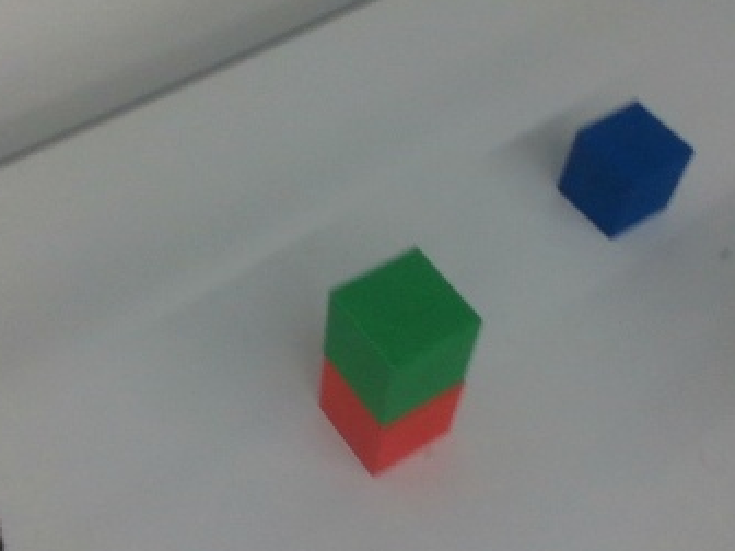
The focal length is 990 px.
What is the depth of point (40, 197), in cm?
58.7
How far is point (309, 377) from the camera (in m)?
0.535
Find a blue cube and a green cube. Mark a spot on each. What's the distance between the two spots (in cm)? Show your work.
Blue cube: at (626, 162), depth ≈ 58.5 cm
Green cube: at (403, 322), depth ≈ 42.7 cm
Difference in the image plane ≈ 16.8 cm
Depth difference = 58.5 - 42.7 = 15.8 cm
Straight-line distance = sqrt(difference in the image plane^2 + depth difference^2) = sqrt(16.8^2 + 15.8^2) = 23.1 cm
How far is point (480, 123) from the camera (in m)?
0.675
